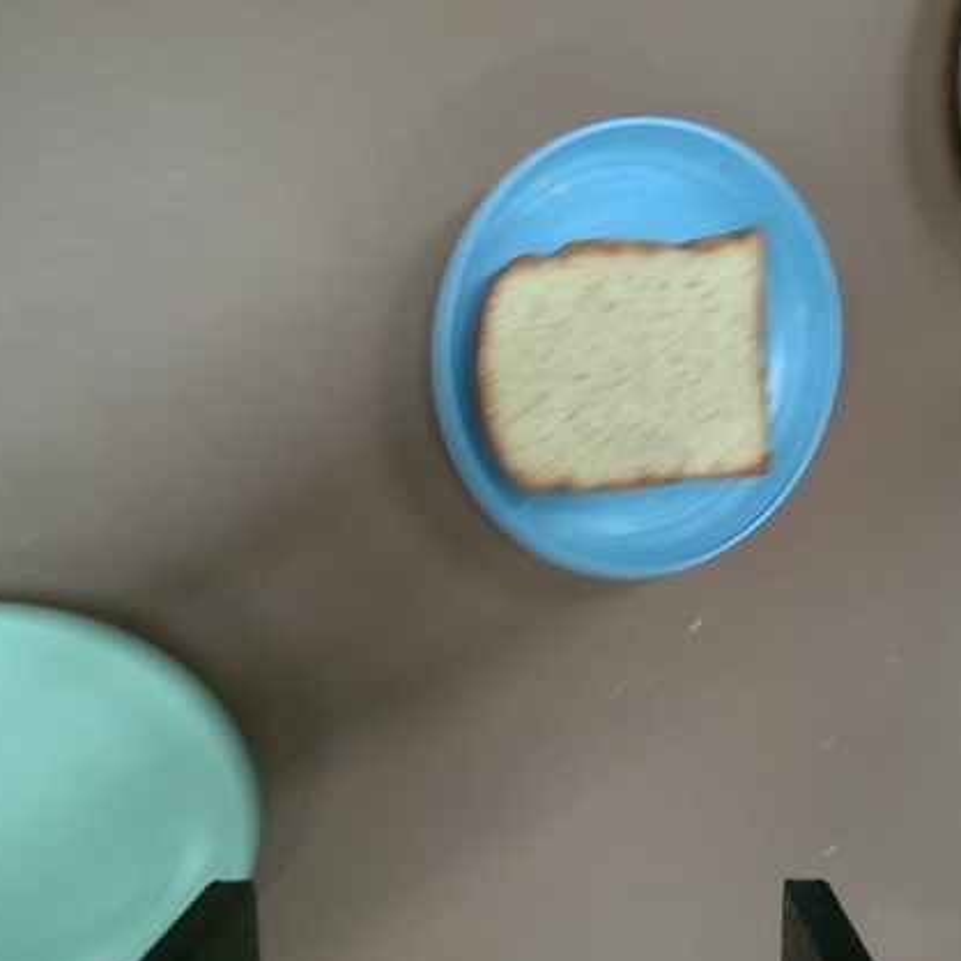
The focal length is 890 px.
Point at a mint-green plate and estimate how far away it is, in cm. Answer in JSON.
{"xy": [44, 780], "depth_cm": 35.8}
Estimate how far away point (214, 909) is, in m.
0.136
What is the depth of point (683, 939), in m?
0.524
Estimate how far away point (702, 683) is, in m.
0.484
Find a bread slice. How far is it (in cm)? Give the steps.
Location: (621, 355)
Edges: (615, 239), (631, 487)
Size in pixels = √((631 − 615)² + (487 − 239)²) = 249 px
Physical size ≈ 10.9 cm
Distance = focal length × physical size / size in pixels = 890 × 10.9 / 249 = 39.0 cm
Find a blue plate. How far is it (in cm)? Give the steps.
Location: (621, 178)
Edges: (636, 118), (636, 575)
Size in pixels = 575 − 118 = 457 px
Physical size ≈ 20.1 cm
Distance = focal length × physical size / size in pixels = 890 × 20.1 / 457 = 39.1 cm
